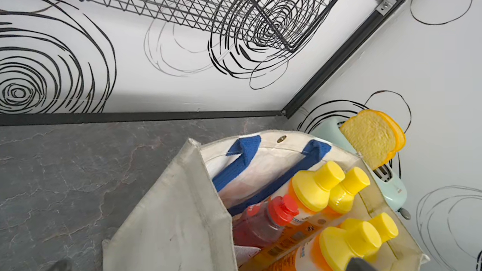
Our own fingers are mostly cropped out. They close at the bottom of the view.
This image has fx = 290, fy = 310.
Which one's closer to the fingers, the red bottle or the blue handle seen at x=316, y=149?
Options: the blue handle | the red bottle
the red bottle
